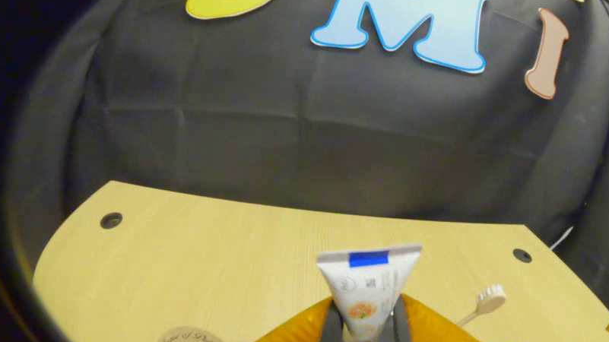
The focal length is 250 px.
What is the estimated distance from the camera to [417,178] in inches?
20.97

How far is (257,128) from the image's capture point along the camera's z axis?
0.557 metres

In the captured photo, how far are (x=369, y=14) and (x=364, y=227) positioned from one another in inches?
21.45

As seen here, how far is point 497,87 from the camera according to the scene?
42.0 centimetres

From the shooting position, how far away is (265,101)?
0.537 meters

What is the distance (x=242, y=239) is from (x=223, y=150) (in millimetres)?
278

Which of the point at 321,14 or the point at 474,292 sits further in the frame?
the point at 321,14

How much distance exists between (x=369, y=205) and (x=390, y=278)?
0.502m

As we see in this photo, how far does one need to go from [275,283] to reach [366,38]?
56.4cm

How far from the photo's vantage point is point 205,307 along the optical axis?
0.868 ft

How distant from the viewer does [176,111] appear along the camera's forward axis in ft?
1.884

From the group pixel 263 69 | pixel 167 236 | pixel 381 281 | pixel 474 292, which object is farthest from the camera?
pixel 263 69

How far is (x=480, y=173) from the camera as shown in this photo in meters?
0.498

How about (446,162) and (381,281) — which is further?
(446,162)

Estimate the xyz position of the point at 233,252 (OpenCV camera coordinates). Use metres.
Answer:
(-0.126, 0.148, 0.375)

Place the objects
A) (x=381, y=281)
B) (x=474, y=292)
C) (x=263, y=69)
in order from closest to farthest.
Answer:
(x=381, y=281)
(x=474, y=292)
(x=263, y=69)

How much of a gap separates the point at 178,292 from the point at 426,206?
1.906 feet

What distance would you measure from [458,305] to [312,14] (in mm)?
718

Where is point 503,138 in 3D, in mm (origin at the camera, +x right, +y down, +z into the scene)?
(488, -108, 456)

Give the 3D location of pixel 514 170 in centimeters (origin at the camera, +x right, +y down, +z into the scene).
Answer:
(55.1, -1.5, 47.2)

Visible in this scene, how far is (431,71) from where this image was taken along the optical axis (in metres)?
0.452

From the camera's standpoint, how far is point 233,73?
0.528m
